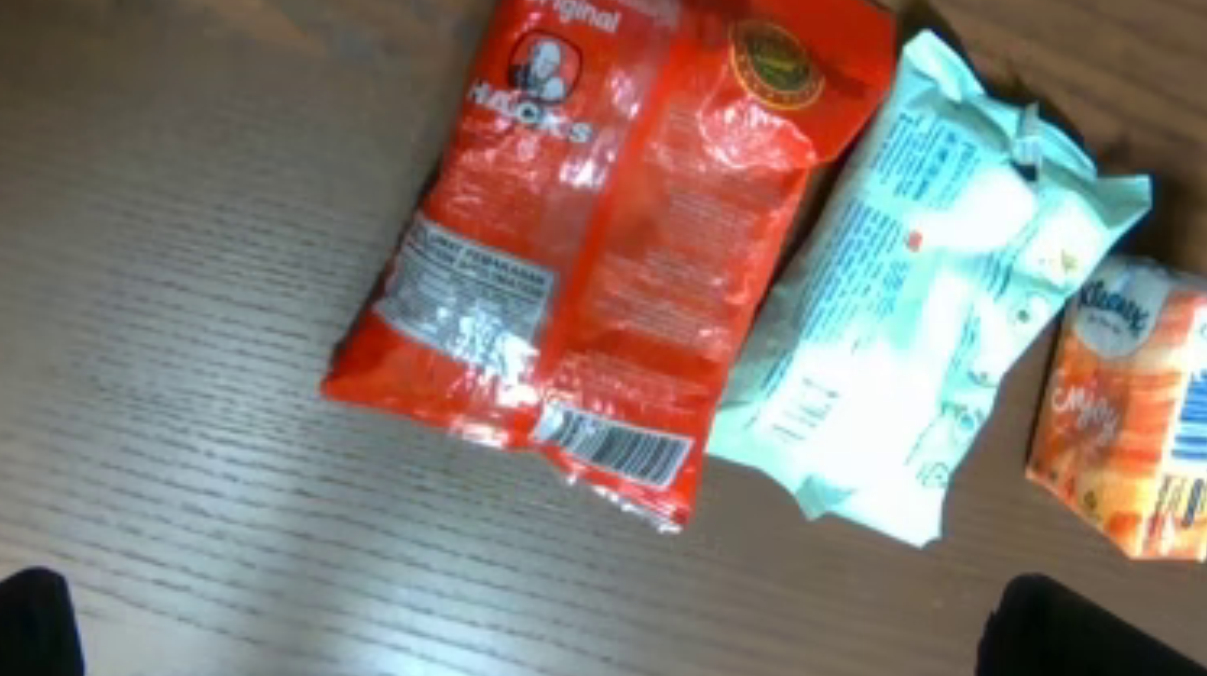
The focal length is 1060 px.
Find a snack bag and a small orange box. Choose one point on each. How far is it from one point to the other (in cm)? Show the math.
Snack bag: pixel (684, 63), depth ≈ 25.8 cm
Small orange box: pixel (1166, 338), depth ≈ 27.2 cm
Difference across the image ≈ 14.5 cm
Depth difference = 27.2 − 25.8 = 1.4 cm
Distance = √(difference across the image² + depth difference²) = √(14.5² + 1.4²) = 14.6 cm
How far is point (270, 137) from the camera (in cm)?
28.8
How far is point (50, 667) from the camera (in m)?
0.092
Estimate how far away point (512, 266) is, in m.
0.267
